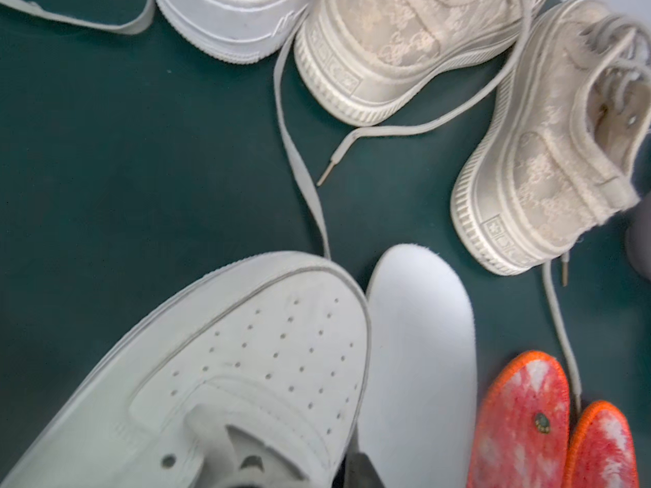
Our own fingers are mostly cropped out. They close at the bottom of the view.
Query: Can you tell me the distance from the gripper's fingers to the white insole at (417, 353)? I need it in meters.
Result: 0.123 m
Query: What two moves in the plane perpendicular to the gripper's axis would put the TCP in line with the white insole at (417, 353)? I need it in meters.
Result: right by 0.062 m and down by 0.035 m
